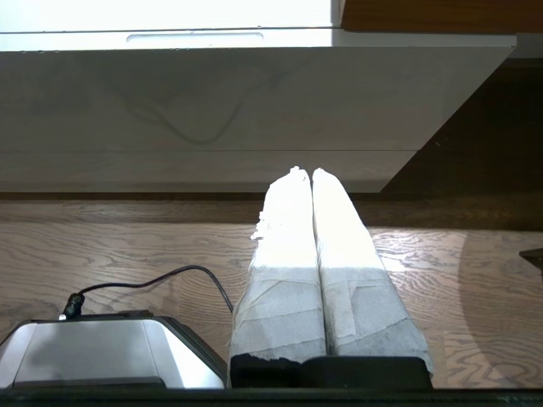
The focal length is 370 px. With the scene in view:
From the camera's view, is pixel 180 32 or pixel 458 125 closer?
pixel 180 32

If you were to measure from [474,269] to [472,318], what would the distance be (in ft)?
0.356

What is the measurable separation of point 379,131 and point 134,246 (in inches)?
25.39

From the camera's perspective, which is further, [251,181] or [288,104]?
[251,181]

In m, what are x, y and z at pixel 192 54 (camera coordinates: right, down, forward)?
(-0.069, -0.131, 0.322)

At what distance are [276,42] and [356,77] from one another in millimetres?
90

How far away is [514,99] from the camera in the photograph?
0.893 meters

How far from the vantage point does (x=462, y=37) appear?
0.303m

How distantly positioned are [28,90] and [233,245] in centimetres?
54.8

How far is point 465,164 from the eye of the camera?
2.831 ft

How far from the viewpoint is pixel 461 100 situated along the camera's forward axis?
389mm

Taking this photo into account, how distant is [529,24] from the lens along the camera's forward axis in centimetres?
28.7

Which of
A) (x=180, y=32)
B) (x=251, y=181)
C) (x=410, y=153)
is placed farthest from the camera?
(x=251, y=181)

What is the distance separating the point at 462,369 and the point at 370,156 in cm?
54.1

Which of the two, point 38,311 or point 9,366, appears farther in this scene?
point 38,311

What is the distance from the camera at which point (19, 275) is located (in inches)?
34.23

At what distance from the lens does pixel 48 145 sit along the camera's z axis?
537mm

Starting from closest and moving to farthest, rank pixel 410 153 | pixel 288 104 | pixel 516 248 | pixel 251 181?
pixel 288 104
pixel 410 153
pixel 251 181
pixel 516 248

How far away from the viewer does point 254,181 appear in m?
0.710

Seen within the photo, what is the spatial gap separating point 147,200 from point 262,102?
1.915 ft

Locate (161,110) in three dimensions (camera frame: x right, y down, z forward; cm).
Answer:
(-12.7, -10.8, 42.4)

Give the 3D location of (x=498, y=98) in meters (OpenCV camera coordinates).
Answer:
(0.568, -0.263, 0.895)

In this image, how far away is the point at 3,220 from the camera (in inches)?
35.51
